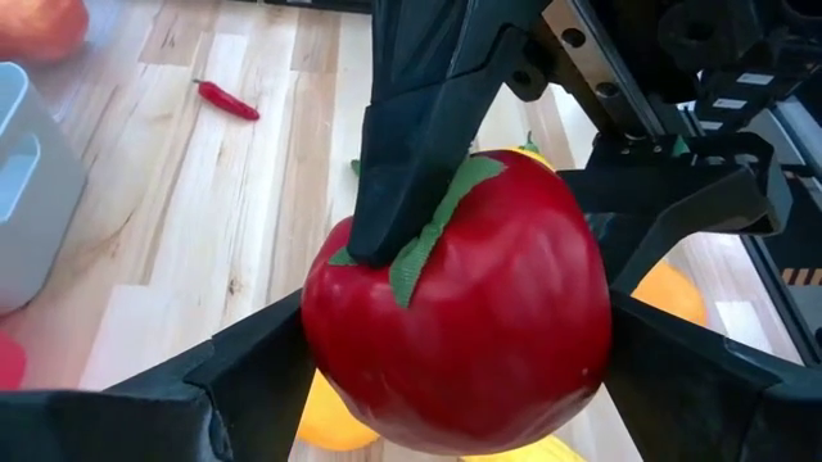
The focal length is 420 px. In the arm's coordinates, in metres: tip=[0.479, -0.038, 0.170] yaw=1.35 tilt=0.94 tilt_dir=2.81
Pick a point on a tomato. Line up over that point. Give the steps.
Tomato: pixel (461, 308)
Spot straight below the gripper: (453, 307)
Offset right in the image ≈ -0.008 m
Offset up in the image ≈ -0.017 m
Image right, in the arm's axes = (cos(yaw), sin(yaw)) = (cos(1.35), sin(1.35)) = (0.219, 0.976)
Image up, in the arm's axes = (-sin(yaw), cos(yaw)) = (-0.976, 0.219)
Move = offset right × image right + offset up × image up = -0.008 × (0.219, 0.976) + (-0.017) × (-0.976, 0.219) = (0.015, -0.012) m
Goal = tip + move = (0.479, -0.038) + (0.015, -0.012) = (0.494, -0.050) m
Length of the move = √(0.015² + (-0.012)²) = 0.019 m
Lined up before moving (within 0.02 m)? 0.019 < 0.02, so yes
